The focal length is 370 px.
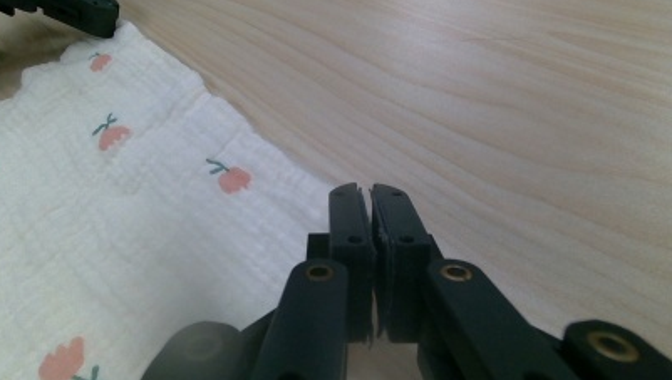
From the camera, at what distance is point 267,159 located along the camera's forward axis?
160 millimetres

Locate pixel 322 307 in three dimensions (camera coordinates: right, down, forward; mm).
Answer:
(-2, 19, 60)

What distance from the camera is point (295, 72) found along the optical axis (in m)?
0.187

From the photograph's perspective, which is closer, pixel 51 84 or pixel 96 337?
pixel 96 337

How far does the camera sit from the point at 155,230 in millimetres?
153

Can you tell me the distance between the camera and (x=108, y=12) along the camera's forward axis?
234mm

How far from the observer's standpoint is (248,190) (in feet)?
0.503

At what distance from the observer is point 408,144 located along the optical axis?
14.9 centimetres

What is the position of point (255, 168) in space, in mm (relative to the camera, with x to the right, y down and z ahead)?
(-35, -9, 159)

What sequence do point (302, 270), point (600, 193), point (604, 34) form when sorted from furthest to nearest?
point (604, 34), point (600, 193), point (302, 270)

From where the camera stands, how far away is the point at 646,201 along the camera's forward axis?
0.117 meters

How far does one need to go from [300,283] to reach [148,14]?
26.8 cm

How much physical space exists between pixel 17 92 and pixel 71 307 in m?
0.180

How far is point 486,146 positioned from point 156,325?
0.140m

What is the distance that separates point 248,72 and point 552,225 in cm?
15.9

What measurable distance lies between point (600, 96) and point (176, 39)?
230mm

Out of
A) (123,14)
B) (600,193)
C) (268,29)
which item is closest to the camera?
(600,193)

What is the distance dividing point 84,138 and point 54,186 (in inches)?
1.22

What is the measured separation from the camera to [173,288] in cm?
13.6

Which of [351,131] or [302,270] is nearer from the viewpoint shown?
[302,270]

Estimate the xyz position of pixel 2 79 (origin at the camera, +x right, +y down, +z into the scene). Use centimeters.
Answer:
(-23.3, -7.7, 25.1)

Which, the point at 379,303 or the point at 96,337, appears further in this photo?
the point at 96,337

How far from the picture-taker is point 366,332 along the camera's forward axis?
7.9 centimetres
